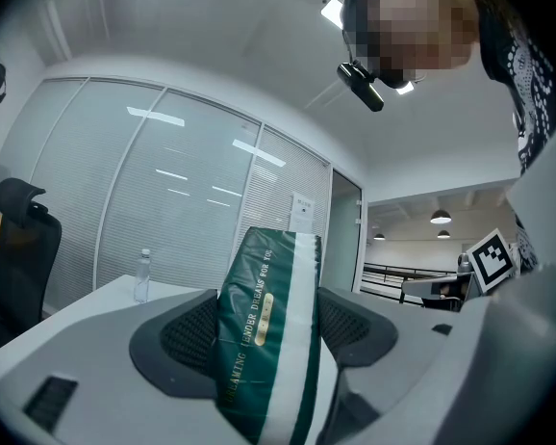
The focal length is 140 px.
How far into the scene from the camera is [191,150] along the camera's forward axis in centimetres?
103.9

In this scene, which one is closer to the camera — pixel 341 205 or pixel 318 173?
pixel 318 173

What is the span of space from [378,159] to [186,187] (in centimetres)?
319.1

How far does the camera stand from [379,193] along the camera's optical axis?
229.2 centimetres

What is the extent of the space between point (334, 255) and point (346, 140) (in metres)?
2.01

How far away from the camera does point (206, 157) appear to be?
1.10 metres

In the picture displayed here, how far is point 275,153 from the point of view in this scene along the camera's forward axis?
1482 millimetres

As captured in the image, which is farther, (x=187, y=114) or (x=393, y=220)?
(x=393, y=220)

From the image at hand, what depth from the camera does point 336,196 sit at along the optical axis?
2.17 meters

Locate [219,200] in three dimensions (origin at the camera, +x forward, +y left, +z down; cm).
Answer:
(115.1, 48.8, -18.3)

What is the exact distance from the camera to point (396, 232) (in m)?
3.39

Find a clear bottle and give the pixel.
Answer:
[141,277]

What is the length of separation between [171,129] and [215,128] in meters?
0.41

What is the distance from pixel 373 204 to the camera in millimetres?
2406

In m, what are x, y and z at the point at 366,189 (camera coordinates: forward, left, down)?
(2.436, -1.625, -0.603)

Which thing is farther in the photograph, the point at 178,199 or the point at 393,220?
the point at 393,220

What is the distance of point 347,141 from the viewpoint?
7.492 feet

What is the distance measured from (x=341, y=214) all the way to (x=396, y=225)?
2.51 metres
